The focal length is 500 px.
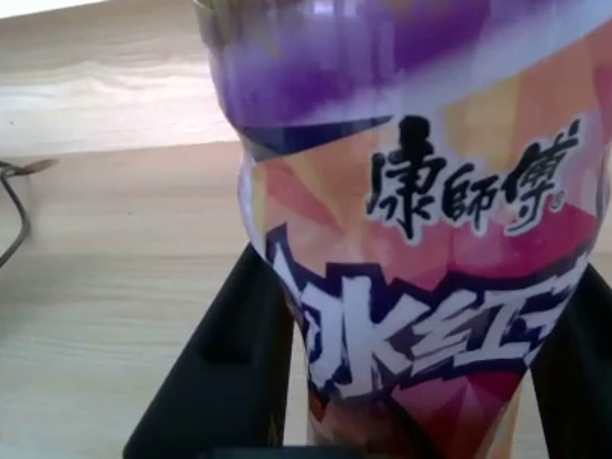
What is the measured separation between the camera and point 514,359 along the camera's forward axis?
0.243ft

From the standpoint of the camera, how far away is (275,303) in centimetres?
9.3

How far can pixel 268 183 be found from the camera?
0.07m

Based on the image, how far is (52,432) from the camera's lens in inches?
8.81

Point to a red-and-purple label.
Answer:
(447, 186)

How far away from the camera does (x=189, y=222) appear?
0.39m

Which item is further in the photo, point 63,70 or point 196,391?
point 63,70

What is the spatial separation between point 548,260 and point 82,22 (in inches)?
21.65

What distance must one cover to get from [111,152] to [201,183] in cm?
18.6

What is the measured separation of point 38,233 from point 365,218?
43.6 centimetres

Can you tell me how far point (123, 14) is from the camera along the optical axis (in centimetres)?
49.0

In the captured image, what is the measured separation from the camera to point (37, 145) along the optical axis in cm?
62.0

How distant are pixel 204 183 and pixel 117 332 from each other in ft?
0.66

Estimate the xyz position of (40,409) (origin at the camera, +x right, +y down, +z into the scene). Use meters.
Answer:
(-0.118, 0.082, 0.239)

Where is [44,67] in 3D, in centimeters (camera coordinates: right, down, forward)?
(-27.0, -16.9, 55.8)

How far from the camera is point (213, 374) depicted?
0.264 feet

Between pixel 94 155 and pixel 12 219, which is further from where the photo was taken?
pixel 94 155

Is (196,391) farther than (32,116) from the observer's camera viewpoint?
No
